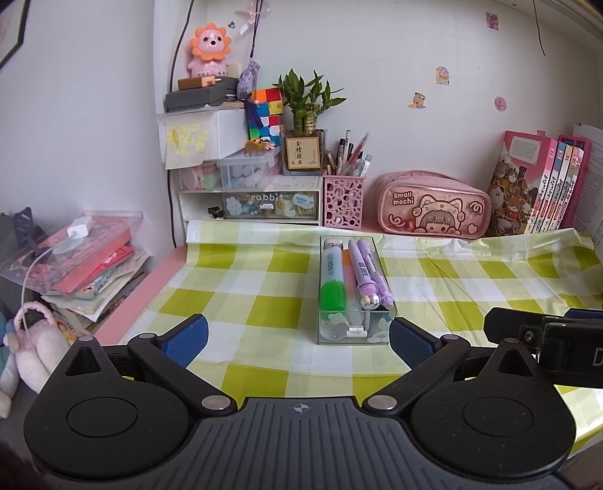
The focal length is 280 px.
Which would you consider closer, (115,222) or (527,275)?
(527,275)

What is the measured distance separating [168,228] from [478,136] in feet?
2.23

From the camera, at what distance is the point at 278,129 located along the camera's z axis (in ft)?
1.44

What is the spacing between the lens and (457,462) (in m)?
0.04

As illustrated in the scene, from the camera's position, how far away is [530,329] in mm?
94

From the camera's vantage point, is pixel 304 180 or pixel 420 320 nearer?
pixel 420 320

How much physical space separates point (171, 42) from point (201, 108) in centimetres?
15.8

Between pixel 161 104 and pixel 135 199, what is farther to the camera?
pixel 135 199

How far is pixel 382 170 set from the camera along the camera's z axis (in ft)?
1.66

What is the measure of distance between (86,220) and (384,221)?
62.3cm

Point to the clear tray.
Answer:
(351, 297)

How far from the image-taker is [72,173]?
0.55 metres

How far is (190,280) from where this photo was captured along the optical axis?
36.1 centimetres

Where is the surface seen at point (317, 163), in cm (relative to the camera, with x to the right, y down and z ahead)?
(2.7, -15.0, 44.8)

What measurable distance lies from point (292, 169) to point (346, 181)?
0.09 meters

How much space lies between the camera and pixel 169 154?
0.34m

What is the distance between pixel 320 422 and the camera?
5.4 cm

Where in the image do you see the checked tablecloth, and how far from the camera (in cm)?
(234, 298), 32.9 cm

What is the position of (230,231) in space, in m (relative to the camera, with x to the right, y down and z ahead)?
(-0.097, -0.031, 0.377)

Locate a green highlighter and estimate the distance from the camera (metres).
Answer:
(332, 279), 0.277 metres
